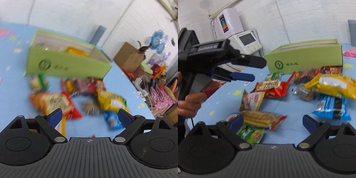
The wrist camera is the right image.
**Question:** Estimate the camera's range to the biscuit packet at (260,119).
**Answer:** 18.8 cm

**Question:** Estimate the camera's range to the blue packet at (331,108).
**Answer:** 14.7 cm

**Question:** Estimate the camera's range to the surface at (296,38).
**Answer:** 74.2 cm

